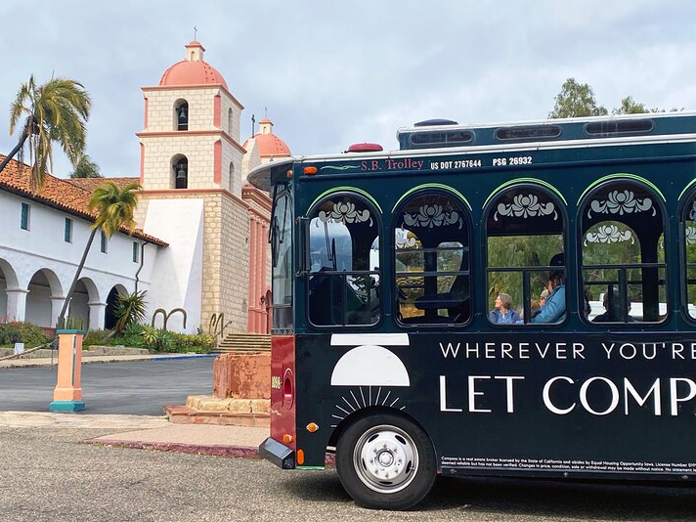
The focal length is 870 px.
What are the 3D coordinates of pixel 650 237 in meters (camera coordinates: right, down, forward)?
(2.29, -0.18, 6.61)

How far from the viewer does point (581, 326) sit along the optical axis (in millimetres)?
6692

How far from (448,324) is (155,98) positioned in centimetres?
4705

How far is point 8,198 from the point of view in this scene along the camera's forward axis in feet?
114

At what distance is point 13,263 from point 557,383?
3227 centimetres

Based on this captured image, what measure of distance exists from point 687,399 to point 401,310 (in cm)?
225

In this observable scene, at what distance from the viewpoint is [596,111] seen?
41.7m

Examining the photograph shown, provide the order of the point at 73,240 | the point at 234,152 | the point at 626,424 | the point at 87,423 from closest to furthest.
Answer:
the point at 626,424 → the point at 87,423 → the point at 73,240 → the point at 234,152

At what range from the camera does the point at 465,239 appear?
6.94 meters

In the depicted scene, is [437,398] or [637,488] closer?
[437,398]

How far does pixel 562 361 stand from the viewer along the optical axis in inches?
264

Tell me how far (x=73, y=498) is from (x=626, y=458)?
174 inches

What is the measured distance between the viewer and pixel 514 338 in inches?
267

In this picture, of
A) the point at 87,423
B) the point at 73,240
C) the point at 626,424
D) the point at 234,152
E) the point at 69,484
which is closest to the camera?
the point at 626,424

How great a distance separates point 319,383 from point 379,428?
611mm

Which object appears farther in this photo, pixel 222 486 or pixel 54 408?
pixel 54 408

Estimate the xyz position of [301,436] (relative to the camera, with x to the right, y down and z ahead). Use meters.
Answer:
(-0.38, 1.43, 7.13)

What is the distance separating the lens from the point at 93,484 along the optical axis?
25.8 ft

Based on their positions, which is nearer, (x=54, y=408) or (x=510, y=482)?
(x=510, y=482)

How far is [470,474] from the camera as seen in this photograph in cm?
681

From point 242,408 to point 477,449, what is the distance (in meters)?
5.91

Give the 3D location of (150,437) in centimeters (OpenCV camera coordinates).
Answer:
(-246, 219, 1083)

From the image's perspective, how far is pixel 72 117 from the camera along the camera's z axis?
29459 millimetres
